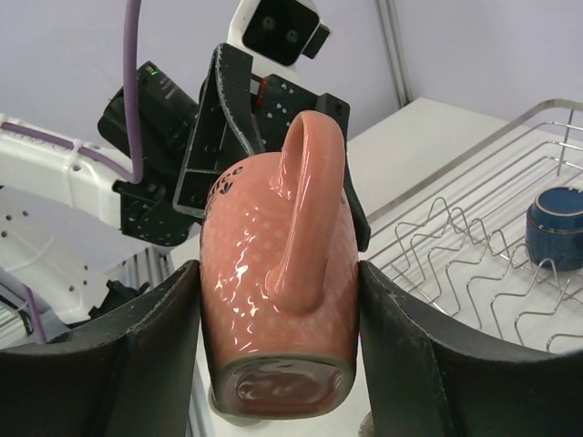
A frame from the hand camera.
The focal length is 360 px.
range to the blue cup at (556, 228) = 38.2 cm
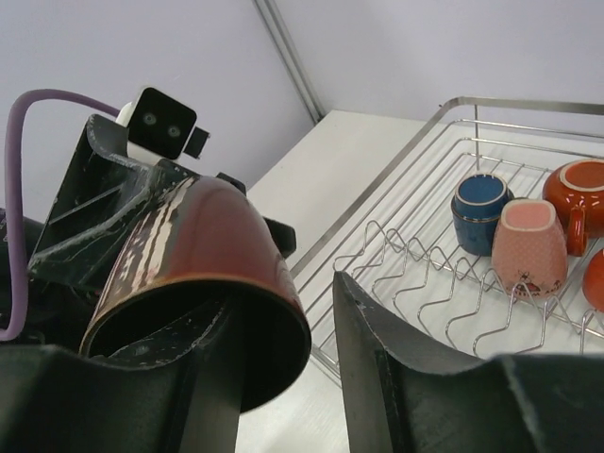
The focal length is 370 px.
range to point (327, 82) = 81.7 cm
